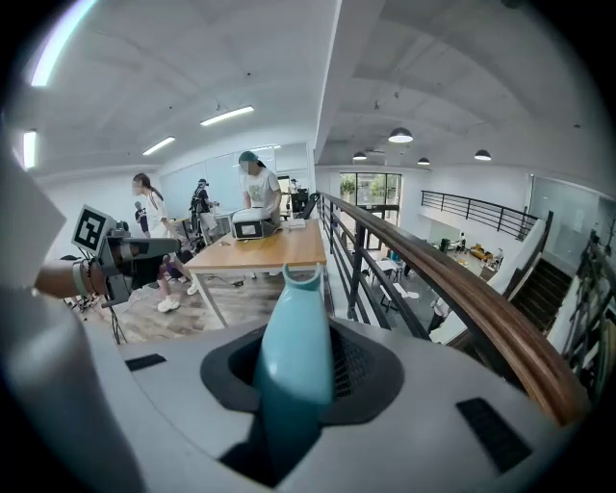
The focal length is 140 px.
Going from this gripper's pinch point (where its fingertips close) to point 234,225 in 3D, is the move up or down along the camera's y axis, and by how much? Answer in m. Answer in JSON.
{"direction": "up", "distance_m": 0.211}

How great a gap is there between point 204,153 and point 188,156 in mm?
670

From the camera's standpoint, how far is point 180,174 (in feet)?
11.89

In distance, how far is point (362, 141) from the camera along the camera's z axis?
16.721ft

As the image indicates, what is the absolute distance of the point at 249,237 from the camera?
1.21m

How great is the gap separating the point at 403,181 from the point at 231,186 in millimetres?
7218

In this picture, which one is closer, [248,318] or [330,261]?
[248,318]

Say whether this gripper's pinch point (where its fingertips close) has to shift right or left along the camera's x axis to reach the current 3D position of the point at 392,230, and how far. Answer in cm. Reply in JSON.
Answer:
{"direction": "right", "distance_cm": 31.7}

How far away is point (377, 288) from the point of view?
3.44 metres

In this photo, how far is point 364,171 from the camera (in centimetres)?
574.0

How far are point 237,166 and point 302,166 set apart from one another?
1877 millimetres

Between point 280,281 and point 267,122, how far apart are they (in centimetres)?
392.8

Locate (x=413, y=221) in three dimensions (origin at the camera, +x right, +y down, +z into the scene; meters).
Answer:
(5.472, -1.168, 6.484)

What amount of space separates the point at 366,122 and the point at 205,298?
5778mm

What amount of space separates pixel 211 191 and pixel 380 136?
638.8cm

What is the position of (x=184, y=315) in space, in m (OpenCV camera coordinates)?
(-1.441, 0.832, 1.307)

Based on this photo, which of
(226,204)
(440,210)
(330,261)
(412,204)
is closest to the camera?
(330,261)

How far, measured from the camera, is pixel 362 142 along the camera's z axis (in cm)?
514.5

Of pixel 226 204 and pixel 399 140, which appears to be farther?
pixel 226 204

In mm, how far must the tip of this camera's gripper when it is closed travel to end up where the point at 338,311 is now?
1316

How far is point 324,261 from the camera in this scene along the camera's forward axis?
80.4 centimetres

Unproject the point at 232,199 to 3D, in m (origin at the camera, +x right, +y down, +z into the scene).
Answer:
(-2.189, -1.315, 3.900)

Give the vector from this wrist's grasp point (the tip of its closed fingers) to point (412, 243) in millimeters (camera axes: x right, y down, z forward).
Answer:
(315, -57, 266)

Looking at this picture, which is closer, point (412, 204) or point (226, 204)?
point (226, 204)

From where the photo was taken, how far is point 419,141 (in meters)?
4.14

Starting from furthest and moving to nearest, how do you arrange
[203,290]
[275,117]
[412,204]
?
[412,204] → [275,117] → [203,290]

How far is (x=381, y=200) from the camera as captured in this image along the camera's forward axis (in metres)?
6.40
